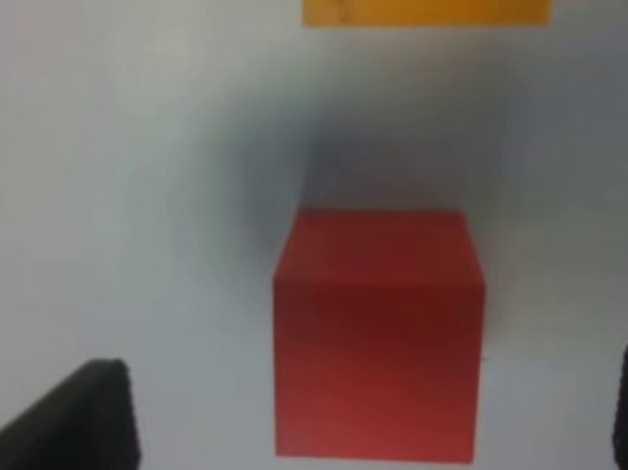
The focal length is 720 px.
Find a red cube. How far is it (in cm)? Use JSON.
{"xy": [380, 290], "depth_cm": 12.4}
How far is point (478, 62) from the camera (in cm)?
15.7
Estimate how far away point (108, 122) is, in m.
0.163
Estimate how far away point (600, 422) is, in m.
0.177
